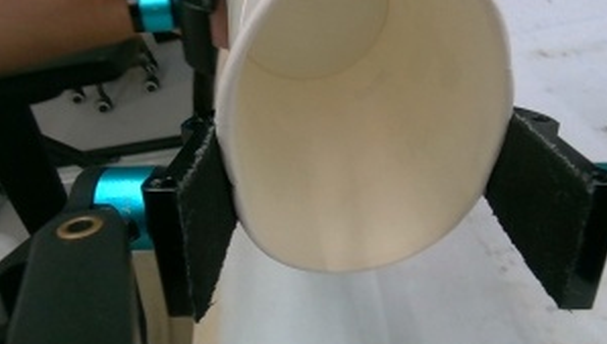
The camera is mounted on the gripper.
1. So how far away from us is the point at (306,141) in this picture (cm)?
about 13.4 centimetres
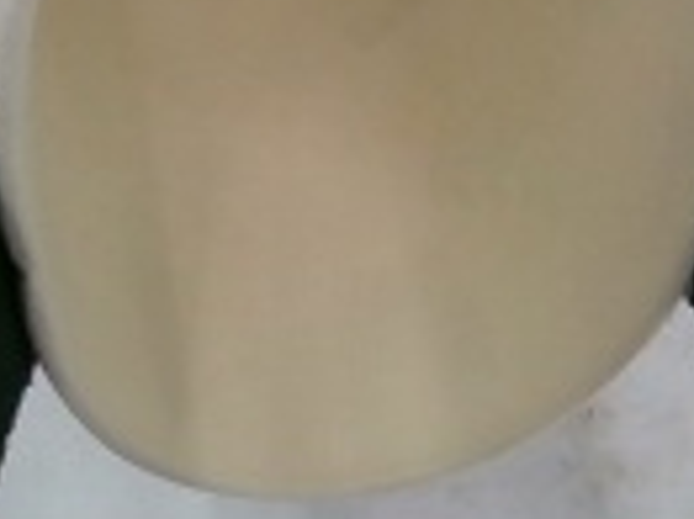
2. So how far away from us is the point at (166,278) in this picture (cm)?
about 10.9 centimetres
